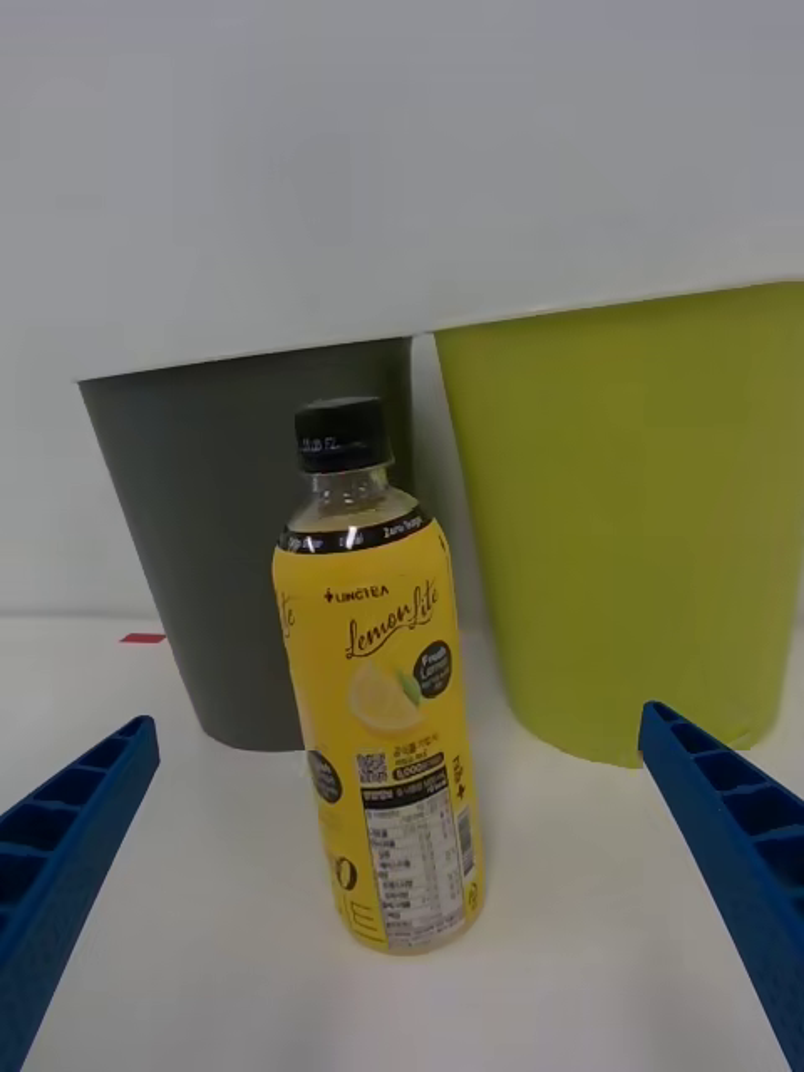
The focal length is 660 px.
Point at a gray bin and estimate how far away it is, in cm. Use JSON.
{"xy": [205, 481], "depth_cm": 32.6}
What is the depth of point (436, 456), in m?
0.511
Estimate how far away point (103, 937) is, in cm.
27.7
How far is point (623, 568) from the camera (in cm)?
30.0
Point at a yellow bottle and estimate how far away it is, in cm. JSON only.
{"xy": [367, 600], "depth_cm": 20.6}
